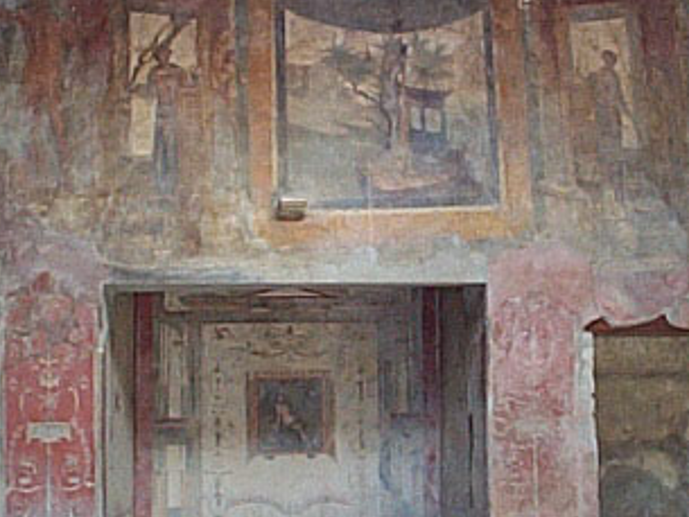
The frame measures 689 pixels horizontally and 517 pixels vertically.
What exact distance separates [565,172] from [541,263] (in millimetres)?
511

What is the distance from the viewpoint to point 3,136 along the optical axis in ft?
22.0

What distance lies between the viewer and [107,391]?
269 inches

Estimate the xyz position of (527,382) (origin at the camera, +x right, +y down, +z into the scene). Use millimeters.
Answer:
(966, 656, 6808)

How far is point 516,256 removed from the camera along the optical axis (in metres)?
6.84

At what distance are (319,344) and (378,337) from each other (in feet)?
1.25

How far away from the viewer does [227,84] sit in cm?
686

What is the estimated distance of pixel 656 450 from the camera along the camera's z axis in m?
8.11

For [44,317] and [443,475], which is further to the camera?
[443,475]

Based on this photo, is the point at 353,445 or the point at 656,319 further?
the point at 353,445

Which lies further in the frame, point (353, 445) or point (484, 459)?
point (353, 445)

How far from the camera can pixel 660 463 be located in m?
8.10

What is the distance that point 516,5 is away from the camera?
706cm

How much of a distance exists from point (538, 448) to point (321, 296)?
2.02 m

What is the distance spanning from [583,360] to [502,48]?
173cm

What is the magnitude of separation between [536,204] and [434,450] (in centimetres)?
204

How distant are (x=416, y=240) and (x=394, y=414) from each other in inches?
72.0

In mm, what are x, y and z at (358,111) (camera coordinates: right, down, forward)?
(73, -781, 6911)

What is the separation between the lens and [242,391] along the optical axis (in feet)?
27.0

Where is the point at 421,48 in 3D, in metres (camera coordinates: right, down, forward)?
(0.41, -1.13, 7.00)

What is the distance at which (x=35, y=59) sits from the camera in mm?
6794
